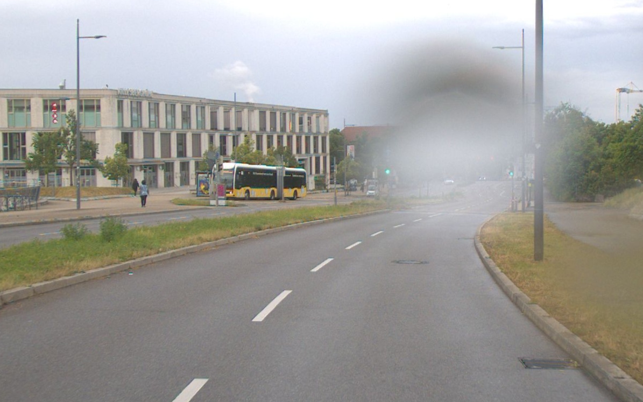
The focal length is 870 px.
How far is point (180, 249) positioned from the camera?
1955cm

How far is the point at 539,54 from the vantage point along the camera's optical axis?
658 inches

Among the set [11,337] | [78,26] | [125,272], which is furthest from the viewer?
[78,26]

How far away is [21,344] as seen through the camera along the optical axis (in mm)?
8623

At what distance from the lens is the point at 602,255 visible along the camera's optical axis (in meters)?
17.6

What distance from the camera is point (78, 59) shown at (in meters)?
50.0

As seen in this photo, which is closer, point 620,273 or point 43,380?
point 43,380

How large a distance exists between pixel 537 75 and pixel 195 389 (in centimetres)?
1198

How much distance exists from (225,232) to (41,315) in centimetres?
1573

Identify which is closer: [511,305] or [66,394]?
[66,394]

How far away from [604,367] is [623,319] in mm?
2411

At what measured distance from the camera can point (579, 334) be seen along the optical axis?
28.4 ft

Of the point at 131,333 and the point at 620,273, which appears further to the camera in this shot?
the point at 620,273

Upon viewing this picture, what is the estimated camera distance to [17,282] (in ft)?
40.0

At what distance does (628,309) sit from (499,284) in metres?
4.40

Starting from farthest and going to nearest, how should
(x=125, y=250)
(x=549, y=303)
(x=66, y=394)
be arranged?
1. (x=125, y=250)
2. (x=549, y=303)
3. (x=66, y=394)

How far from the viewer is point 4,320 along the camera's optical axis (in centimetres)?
1004

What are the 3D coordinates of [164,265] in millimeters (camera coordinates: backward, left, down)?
(-17182, 3063, 1192)

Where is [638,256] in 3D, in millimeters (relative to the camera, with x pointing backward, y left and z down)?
(-17603, -6538, 1089)

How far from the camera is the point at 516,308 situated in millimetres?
11390

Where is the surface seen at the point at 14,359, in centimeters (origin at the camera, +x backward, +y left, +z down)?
(-784, 270, 133)

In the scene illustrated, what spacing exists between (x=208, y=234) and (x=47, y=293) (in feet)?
36.5

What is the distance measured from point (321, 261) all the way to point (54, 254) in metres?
5.52
